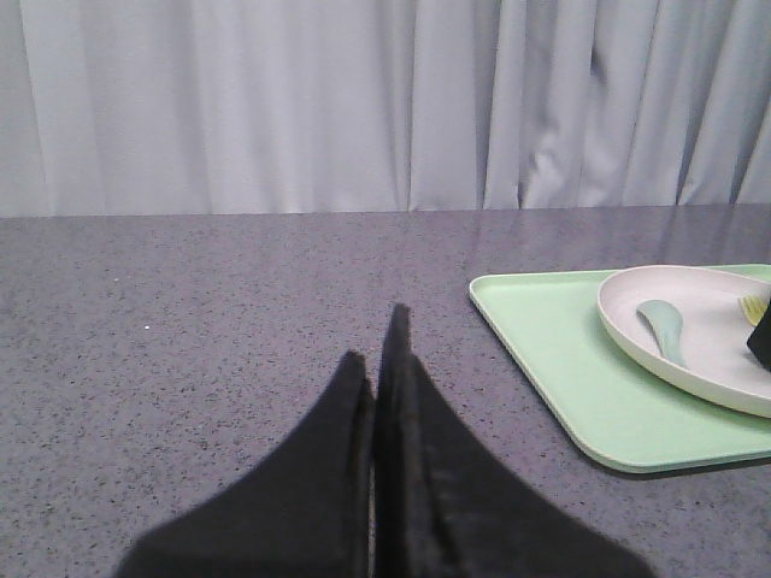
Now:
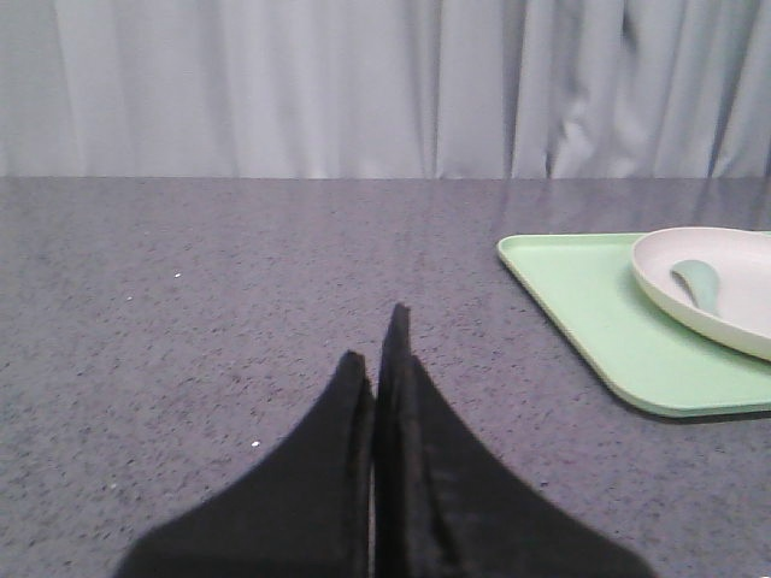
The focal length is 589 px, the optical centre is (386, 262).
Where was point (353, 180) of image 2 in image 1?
[327, 213]
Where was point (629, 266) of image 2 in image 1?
[595, 308]
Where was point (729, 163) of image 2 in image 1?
[695, 189]
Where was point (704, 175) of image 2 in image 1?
[671, 202]
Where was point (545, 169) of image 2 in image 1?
[516, 199]
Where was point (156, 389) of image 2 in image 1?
[123, 458]
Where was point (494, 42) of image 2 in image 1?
[464, 78]
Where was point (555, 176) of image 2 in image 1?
[527, 206]
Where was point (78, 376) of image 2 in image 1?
[45, 445]
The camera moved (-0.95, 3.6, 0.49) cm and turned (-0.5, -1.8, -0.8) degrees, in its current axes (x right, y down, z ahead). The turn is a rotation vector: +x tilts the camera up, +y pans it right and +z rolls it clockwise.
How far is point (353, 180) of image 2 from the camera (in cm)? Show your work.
Same point in image 1: (327, 213)
Lens distortion: small
Corrected for the turn = (327, 213) rotated by (0.5, 1.8, 0.8) degrees = (346, 207)
Shift in y = 207 − 180 = 27 px
Pixels from centre = 207 − 262 = -55 px
Depth = (focal length × move down − pixels from centre × move ahead) / shift = (589 × 3.6 − (-55) × 0.49) / 27 = (2120.4 − (-26.95)) / 27 = 2147.35 / 27 = 79.5 cm
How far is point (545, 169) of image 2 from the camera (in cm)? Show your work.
Same point in image 1: (516, 199)
Lens distortion: small
Corrected for the turn = (516, 199) rotated by (0.5, 1.8, 0.8) degrees = (537, 195)
Shift in y = 195 − 169 = 26 px
Pixels from centre = 195 − 262 = -67 px
Depth = (focal length × move down − pixels from centre × move ahead) / shift = (589 × 3.6 − (-67) × 0.49) / 26 = (2120.4 − (-32.83)) / 26 = 2153.23 / 26 = 82.8 cm
